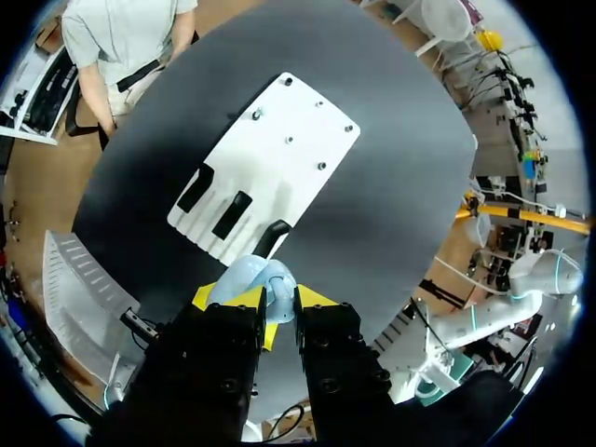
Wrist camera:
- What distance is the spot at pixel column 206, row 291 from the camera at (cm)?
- around 12.0 cm
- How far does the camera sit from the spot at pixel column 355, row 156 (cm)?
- around 29.8 cm
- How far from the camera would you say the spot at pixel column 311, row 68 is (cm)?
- around 27.0 cm
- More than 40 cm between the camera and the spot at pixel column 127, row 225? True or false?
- false
